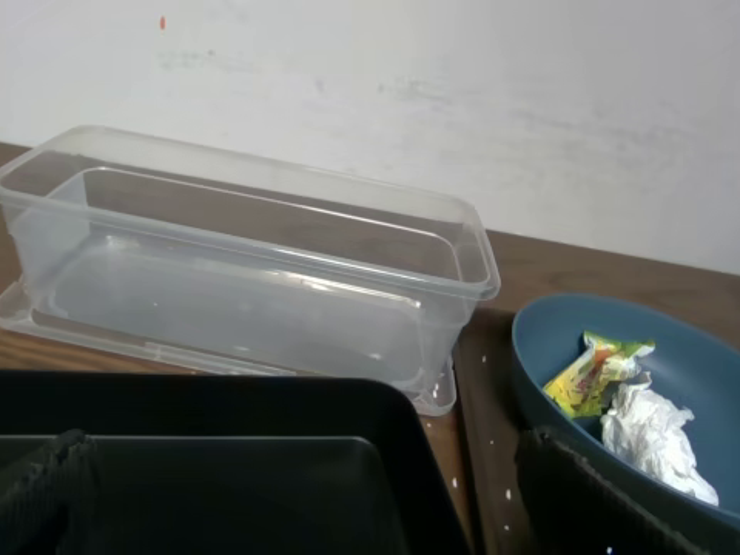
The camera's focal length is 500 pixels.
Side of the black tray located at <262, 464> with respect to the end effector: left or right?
Left

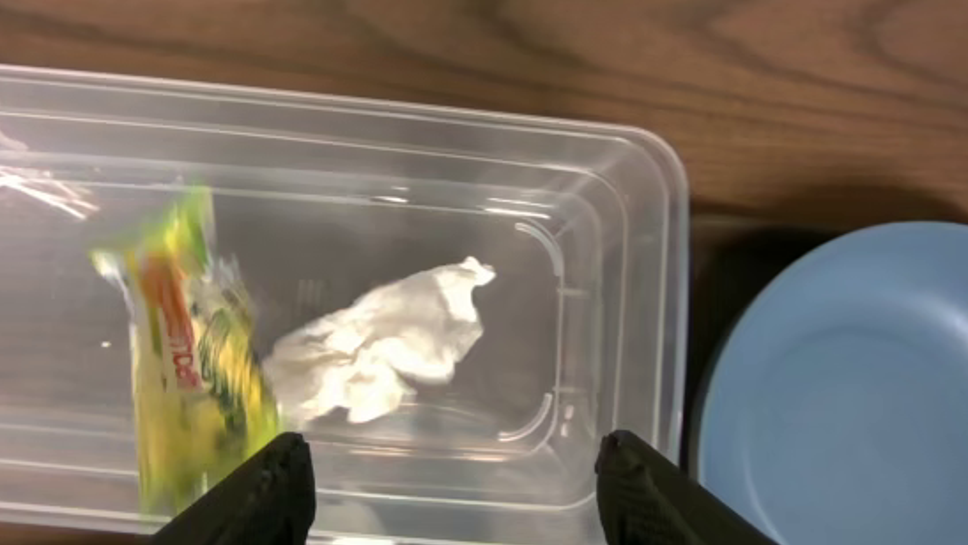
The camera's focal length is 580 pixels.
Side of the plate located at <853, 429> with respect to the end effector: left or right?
Right

